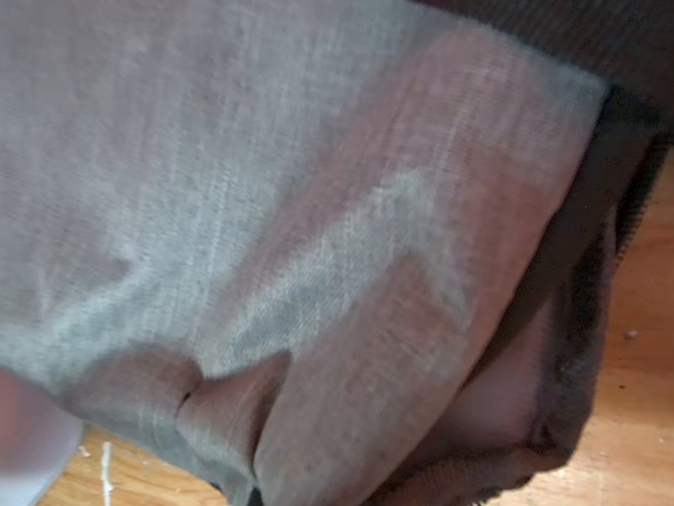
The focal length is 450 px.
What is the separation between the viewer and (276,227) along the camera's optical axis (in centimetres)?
10.2

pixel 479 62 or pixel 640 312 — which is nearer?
pixel 479 62

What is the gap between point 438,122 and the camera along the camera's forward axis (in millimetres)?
87

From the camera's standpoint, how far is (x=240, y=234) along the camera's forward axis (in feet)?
0.353

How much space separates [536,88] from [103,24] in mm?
110

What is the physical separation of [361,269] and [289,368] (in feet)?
0.087

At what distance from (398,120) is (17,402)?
8.28 inches

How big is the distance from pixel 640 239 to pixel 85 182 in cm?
15.6

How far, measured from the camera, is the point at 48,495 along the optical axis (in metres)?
0.221

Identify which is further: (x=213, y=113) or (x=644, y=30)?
(x=213, y=113)

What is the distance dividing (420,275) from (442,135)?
0.025 metres

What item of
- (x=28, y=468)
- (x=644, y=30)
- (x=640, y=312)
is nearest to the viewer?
(x=644, y=30)

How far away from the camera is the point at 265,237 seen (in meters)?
0.104

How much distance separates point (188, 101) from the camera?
11.1 centimetres

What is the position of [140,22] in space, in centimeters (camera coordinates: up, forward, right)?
(5.7, 11.5, -5.2)

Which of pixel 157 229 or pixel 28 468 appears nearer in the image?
pixel 157 229

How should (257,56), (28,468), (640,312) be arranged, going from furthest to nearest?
(28,468) > (640,312) > (257,56)

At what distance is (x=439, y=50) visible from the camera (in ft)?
0.295

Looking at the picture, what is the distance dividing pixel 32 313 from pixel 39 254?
0.017 m

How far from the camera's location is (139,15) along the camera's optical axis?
0.115 meters

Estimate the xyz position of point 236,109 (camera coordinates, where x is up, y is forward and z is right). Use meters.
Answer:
(0.032, 0.108, -0.025)

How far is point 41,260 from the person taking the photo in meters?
0.124

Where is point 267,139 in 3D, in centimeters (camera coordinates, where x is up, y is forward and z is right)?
(2.5, 10.6, -1.7)
